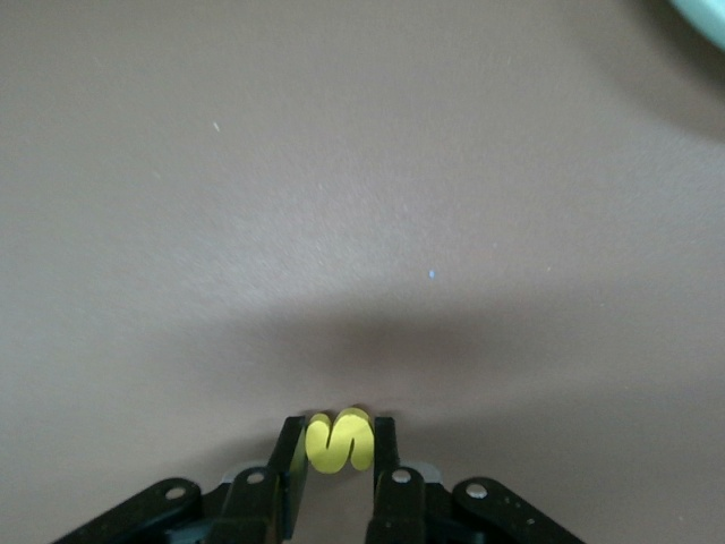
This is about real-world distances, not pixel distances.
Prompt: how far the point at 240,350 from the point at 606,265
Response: Around 5.8 in

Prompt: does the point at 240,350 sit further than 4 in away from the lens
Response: Yes

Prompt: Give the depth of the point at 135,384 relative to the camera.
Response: Around 6.7 in

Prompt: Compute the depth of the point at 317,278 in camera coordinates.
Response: Around 6.7 in

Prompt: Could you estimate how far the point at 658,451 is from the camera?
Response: Around 6.7 in

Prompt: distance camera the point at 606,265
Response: Around 6.8 in

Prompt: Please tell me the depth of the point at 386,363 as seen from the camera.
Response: Around 6.7 in

